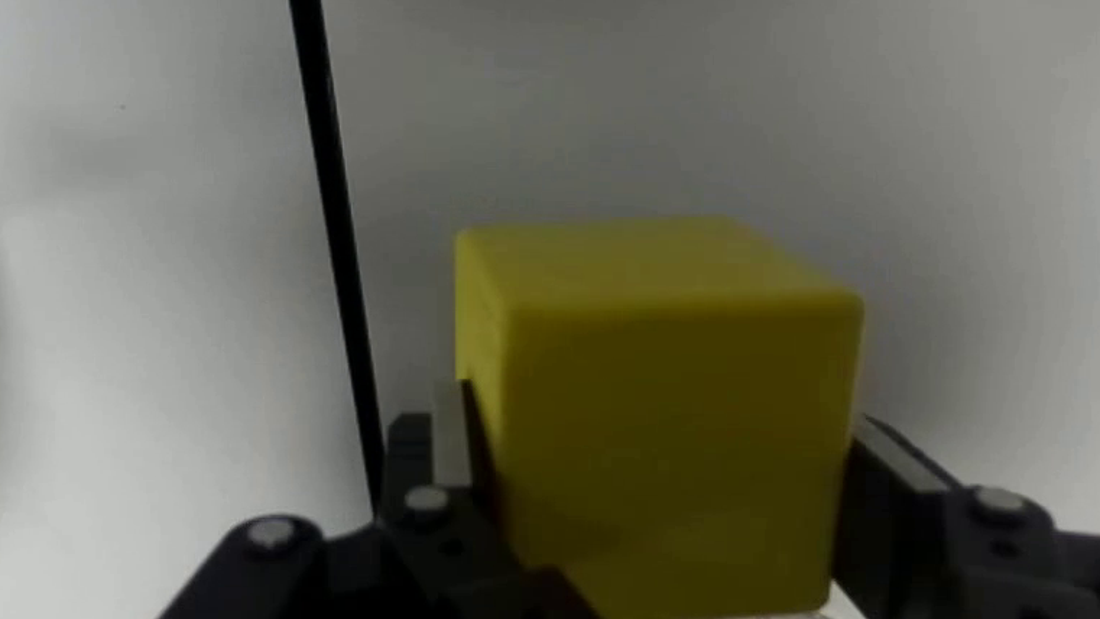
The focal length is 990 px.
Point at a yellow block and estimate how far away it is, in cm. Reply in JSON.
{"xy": [681, 473], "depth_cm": 14.2}
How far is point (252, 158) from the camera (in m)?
0.243
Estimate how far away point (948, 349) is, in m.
0.272
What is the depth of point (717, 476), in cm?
14.2
